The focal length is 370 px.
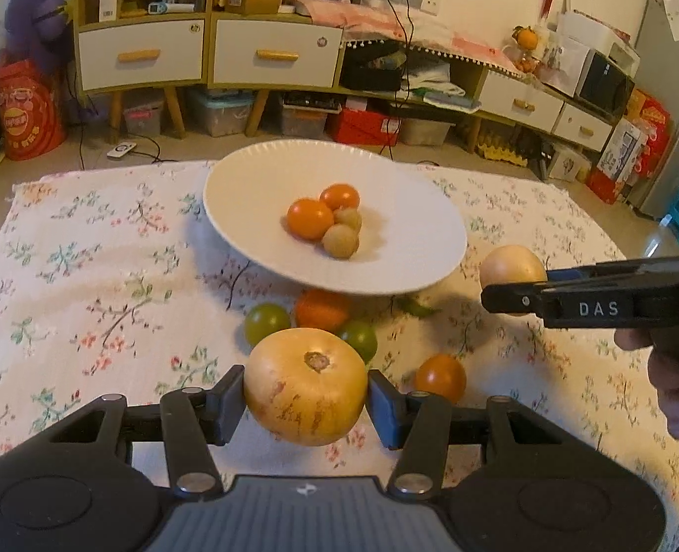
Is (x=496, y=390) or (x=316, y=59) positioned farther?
(x=316, y=59)

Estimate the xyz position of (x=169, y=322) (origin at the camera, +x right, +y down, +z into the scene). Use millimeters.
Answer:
(-108, 30, 217)

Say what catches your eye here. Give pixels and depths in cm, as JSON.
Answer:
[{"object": "red bag", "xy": [27, 110], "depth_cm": 73.6}, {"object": "large yellow fruit", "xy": [306, 385], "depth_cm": 12.4}, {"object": "white plate", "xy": [415, 239], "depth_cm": 29.9}]

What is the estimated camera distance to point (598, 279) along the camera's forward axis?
158 mm

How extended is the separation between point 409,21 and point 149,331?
3.927 feet

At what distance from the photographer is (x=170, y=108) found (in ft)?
3.11

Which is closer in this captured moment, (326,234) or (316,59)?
(326,234)

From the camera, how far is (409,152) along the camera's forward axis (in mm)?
1233

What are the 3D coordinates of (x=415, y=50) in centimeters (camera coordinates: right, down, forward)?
(26.2, -73.5, 102.7)

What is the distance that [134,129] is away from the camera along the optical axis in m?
0.96

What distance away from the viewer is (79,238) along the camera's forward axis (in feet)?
0.80

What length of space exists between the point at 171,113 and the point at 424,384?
3.578ft

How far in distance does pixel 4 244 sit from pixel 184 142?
892 millimetres

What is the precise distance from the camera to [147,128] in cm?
97.2

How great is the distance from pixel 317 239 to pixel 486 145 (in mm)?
1398

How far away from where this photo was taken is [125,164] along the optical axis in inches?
34.99

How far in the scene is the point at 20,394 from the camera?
148 mm

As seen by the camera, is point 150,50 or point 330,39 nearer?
point 150,50
